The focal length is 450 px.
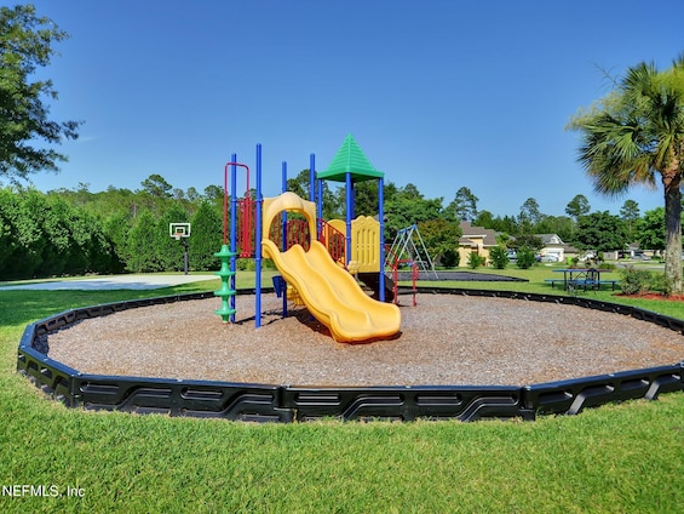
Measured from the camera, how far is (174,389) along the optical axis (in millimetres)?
3795

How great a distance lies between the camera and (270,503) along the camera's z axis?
2451 millimetres

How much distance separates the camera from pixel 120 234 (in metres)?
29.9

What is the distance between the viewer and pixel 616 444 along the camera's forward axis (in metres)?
3.20

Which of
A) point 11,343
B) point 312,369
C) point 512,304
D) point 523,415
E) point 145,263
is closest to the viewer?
point 523,415

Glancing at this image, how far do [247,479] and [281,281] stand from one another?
6.62 metres

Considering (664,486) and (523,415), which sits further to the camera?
(523,415)

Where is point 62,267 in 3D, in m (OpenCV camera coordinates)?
(-15.81, 0.58, 25.63)

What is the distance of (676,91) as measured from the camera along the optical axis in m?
12.9

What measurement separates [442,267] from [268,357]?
29.3m

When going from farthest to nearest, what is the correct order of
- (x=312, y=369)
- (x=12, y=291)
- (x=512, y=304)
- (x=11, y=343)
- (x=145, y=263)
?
(x=145, y=263) → (x=12, y=291) → (x=512, y=304) → (x=11, y=343) → (x=312, y=369)

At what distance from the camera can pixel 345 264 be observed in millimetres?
9297

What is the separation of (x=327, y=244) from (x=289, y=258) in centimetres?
169

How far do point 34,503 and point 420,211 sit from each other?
43.3 m

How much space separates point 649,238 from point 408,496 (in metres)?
78.9

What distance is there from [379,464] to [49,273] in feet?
91.5

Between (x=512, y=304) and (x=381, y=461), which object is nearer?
(x=381, y=461)

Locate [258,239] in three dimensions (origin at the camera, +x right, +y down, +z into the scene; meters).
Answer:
(-1.46, -0.31, 7.94)

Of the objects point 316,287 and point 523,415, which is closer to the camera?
point 523,415

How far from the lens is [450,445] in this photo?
3153 millimetres

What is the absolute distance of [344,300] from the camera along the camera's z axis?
7.53 meters

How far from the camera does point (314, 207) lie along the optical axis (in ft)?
29.3

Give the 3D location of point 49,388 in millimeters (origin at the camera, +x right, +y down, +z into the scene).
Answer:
(-2845, 1275, 4402)
